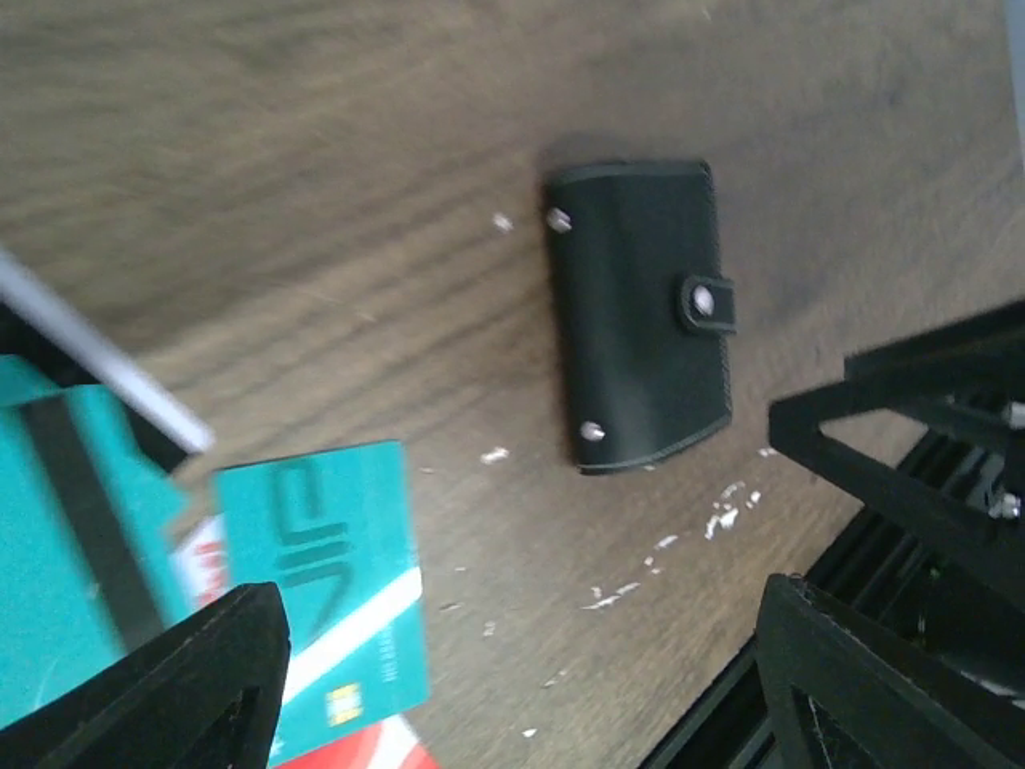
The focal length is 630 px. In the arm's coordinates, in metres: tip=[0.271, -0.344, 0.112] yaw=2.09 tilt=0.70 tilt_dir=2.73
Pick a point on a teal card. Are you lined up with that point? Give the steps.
Teal card: at (317, 524)
Where the gripper would land, going straight down: (322, 501)
Gap right in the image ≈ -0.001 m
Gap up in the image ≈ -0.006 m
Image right, in the arm's axes = (cos(yaw), sin(yaw)) = (cos(2.09), sin(2.09)) = (-0.496, 0.868)
Image up, in the arm's axes = (-sin(yaw), cos(yaw)) = (-0.868, -0.496)
Move = gap right × image right + gap up × image up = -0.001 × (-0.496, 0.868) + (-0.006) × (-0.868, -0.496) = (0.006, 0.002) m
New position = tip + move = (0.271, -0.344) + (0.006, 0.002) = (0.277, -0.342) m
Distance to move = √(0.006² + 0.002²) = 0.006 m
Lined up (within 0.02 m)? 0.006 < 0.02, so yes
